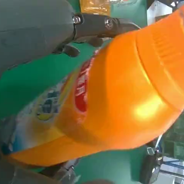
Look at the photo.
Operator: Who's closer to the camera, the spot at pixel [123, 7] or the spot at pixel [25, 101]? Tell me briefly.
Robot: Going with the spot at pixel [25, 101].
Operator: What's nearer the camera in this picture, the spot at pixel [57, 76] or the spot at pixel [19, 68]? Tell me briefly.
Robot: I'd say the spot at pixel [19, 68].
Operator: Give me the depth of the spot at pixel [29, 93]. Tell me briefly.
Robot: Depth: 11.7 in.
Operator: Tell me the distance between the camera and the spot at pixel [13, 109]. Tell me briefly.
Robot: 10.9 in, roughly.
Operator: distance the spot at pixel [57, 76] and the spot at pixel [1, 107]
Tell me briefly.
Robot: Best guess: 4.7 in.
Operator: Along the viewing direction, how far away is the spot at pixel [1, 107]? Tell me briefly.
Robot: Looks like 10.4 in.
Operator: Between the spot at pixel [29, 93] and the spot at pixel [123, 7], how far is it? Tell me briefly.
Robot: 17.4 in or so.
